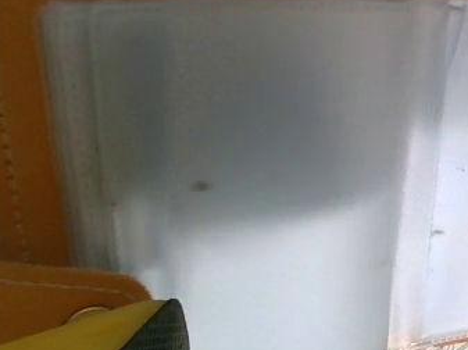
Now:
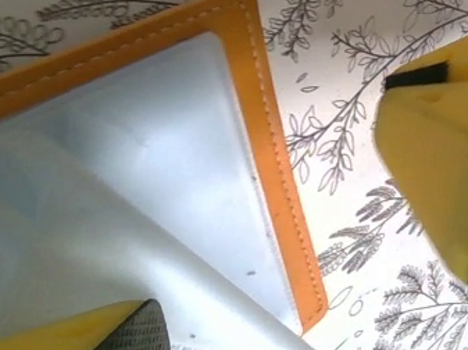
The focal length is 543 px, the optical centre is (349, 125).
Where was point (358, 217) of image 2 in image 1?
out of view
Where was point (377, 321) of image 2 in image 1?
out of view
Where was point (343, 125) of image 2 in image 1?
out of view
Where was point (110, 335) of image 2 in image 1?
on the gripper
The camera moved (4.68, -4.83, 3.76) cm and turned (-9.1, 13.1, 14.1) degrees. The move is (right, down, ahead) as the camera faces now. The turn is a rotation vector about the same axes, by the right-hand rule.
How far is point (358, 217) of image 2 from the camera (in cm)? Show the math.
Same point in image 1: out of view, so can't triangulate
Depth by eye ~ 17.8 cm
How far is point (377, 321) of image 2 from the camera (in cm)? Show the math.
Same point in image 1: out of view, so can't triangulate
Depth by eye ~ 20.0 cm
